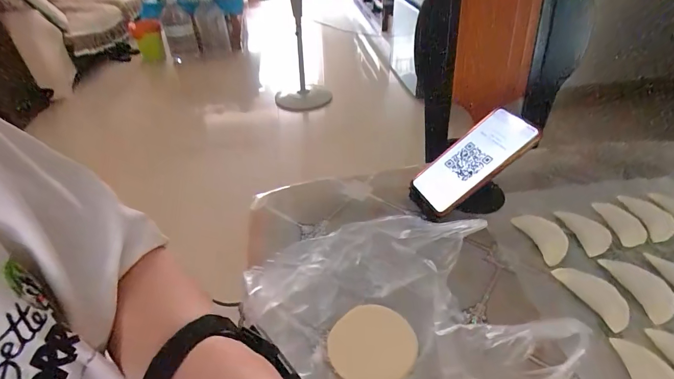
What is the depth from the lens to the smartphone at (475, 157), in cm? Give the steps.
Edge pixels: (418, 206), (524, 119)
Real size parallel to the image plane ~ 18.2 cm
Apparent size = sqrt((524 - 418)**2 + (206 - 119)**2) = 137 px
Focal length ~ 350 px
Depth = focal length * real size / apparent size = 350 * 18.2 / 137 = 46.5 cm
